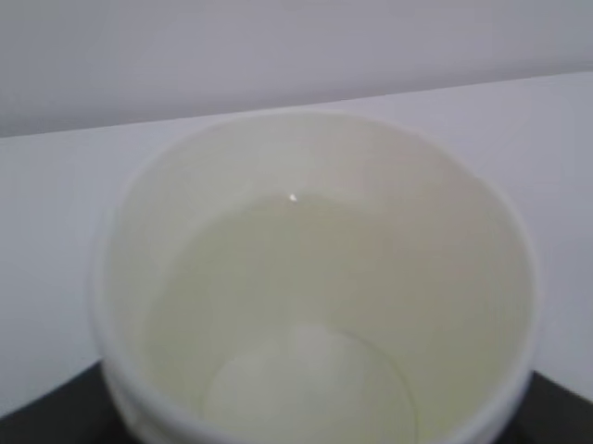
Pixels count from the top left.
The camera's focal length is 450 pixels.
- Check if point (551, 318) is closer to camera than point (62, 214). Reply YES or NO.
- YES
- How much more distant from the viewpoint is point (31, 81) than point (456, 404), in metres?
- 0.213 metres
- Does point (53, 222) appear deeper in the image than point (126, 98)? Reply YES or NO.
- NO
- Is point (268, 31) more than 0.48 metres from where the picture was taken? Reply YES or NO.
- NO
